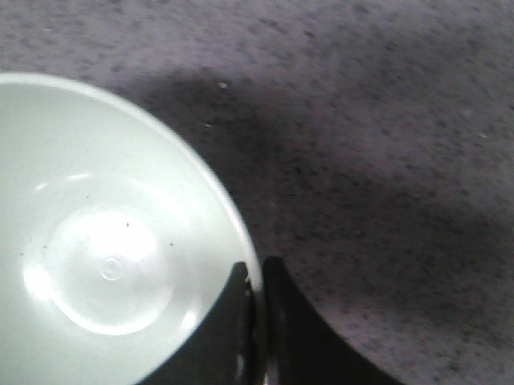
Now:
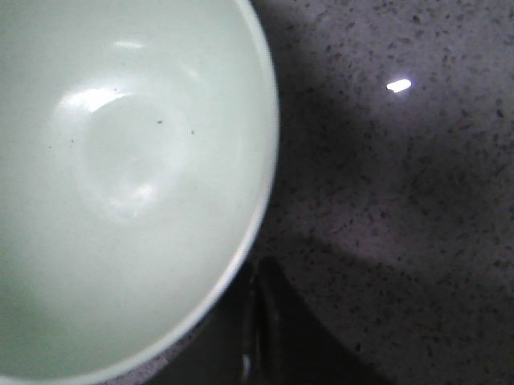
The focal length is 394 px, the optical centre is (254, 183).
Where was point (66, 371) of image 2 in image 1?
out of view
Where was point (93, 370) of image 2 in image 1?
out of view
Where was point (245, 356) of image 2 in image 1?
on the gripper
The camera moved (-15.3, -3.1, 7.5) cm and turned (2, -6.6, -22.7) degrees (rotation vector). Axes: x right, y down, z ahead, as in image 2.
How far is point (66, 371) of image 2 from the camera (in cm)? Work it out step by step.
In image 1: out of view, so can't triangulate
Depth by eye ≈ 10.1 cm
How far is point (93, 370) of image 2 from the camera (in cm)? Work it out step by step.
In image 1: out of view, so can't triangulate
Depth by eye ≈ 9.7 cm
